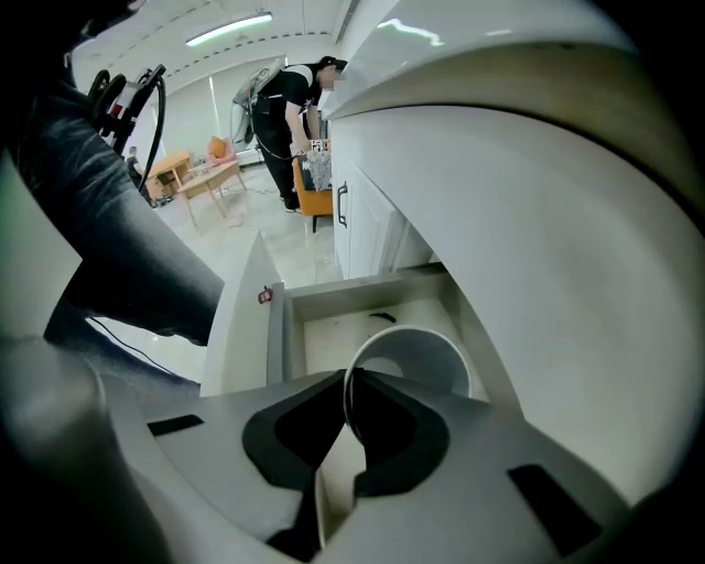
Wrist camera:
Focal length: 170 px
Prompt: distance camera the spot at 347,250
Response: approx. 537 mm

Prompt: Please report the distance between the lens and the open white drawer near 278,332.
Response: approx. 136 mm

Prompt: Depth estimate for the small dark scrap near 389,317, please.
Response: approx. 231 mm

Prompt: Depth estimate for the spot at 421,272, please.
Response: approx. 210 mm

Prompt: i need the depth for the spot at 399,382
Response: approx. 81 mm

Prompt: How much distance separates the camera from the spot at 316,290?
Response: approx. 188 mm

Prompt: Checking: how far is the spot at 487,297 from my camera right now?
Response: approx. 68 mm

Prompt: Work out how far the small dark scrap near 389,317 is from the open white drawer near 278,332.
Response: approx. 152 mm

